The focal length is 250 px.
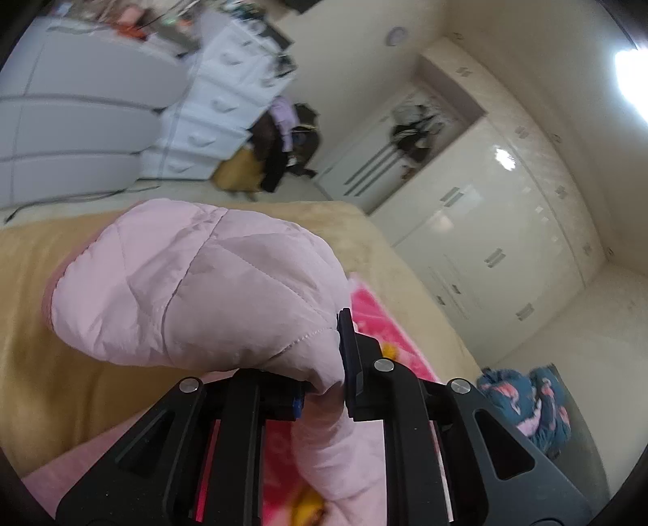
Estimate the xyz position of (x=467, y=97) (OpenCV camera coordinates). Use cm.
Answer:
(157.8, -175.2, 198.0)

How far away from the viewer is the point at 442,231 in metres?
2.35

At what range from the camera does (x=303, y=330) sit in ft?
0.24

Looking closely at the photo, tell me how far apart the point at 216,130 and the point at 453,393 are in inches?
50.73

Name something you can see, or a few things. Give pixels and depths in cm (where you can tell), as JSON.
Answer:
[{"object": "bright pink blanket", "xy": [380, 324], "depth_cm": 65.2}, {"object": "bed", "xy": [24, 290]}]

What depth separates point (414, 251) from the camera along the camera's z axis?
2494 millimetres

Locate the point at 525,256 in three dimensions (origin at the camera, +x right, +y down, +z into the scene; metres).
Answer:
(2.182, -0.010, 2.041)

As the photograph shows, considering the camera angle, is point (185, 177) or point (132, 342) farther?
point (185, 177)

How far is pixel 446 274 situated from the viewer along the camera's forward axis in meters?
2.42

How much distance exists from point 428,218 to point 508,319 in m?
1.54

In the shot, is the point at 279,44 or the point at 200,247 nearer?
the point at 200,247

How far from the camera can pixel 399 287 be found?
1150mm

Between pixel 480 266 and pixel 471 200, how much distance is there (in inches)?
27.55

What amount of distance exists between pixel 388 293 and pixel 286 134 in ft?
3.58

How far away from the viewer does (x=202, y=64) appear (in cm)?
64.4

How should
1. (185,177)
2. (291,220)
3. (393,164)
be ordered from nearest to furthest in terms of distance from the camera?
(291,220) → (185,177) → (393,164)

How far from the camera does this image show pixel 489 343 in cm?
235.5

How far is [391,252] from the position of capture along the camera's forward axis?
1.48 meters
